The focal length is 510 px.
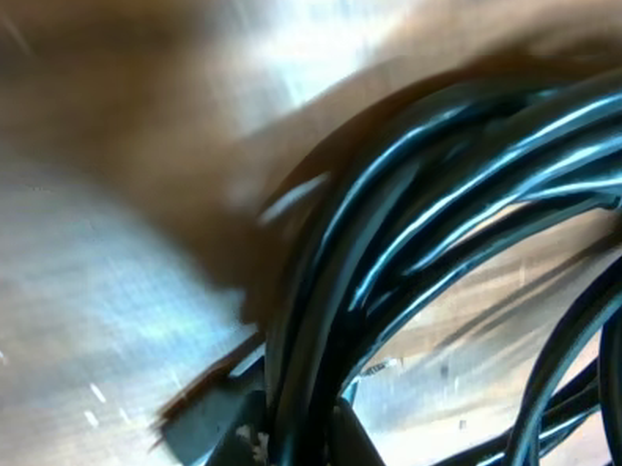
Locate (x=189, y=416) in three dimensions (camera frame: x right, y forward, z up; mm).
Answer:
(-29, 122, -44)

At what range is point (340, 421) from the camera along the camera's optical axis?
0.260ft

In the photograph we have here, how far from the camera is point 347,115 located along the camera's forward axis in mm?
72

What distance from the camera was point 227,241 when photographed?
0.084 meters

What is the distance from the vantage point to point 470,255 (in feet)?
0.298

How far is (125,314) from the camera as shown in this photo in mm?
90

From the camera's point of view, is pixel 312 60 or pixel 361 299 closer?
pixel 312 60

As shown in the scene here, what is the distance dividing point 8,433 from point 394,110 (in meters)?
0.103

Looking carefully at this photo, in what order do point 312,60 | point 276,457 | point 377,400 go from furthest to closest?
point 377,400 → point 276,457 → point 312,60

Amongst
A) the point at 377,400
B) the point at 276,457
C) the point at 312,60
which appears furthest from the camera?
the point at 377,400

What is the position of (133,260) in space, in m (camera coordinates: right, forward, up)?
(-0.028, 0.081, -0.004)

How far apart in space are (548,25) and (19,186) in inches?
2.93

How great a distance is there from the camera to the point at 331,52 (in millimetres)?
65

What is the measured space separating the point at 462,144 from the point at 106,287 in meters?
0.061

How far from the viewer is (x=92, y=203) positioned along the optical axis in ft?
0.234

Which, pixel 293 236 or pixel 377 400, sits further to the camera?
pixel 377 400

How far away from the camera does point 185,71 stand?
0.202ft

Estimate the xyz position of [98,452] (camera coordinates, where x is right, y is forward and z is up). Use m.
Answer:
(-0.052, 0.123, -0.054)

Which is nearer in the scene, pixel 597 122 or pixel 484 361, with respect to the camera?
pixel 597 122

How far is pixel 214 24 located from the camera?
59 millimetres

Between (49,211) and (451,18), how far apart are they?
6.0 centimetres

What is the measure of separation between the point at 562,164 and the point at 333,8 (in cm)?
4.2

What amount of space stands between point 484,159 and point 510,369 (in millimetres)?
91
